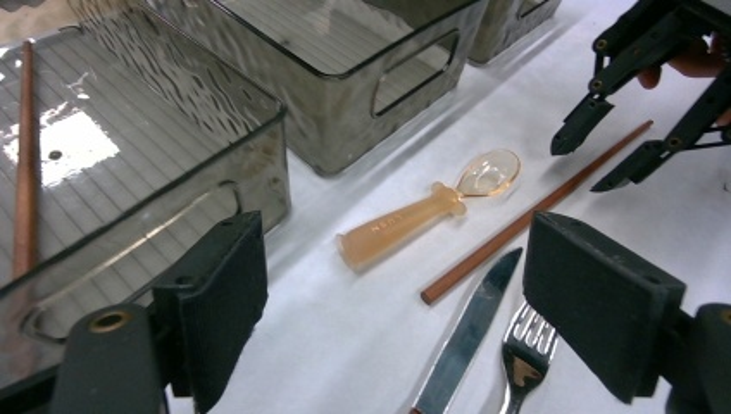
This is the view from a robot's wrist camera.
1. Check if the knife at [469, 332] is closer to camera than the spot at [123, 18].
Yes
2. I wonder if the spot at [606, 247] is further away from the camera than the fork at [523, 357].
No
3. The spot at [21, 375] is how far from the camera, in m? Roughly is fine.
About 0.13 m
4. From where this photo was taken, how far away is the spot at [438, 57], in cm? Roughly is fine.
About 31 cm
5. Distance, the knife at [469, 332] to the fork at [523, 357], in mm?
About 28 mm
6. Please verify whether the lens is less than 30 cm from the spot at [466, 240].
Yes
